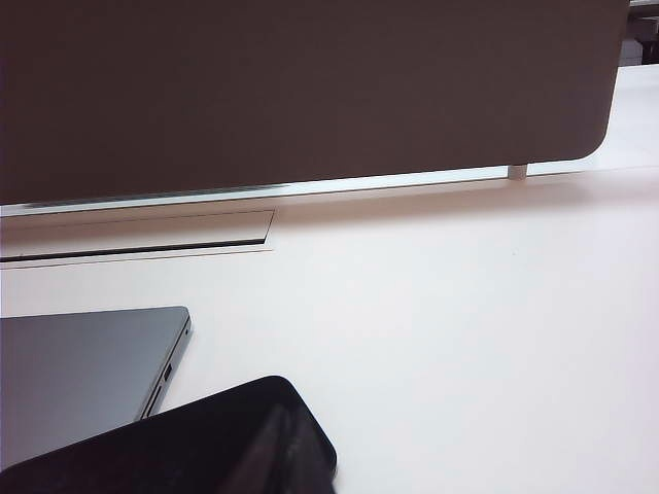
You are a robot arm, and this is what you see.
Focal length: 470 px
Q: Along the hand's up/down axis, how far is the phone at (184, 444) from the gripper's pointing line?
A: Down 5.8 inches.
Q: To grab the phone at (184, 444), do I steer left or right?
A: Left.
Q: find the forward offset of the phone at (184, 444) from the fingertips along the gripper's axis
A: 4.0 inches.
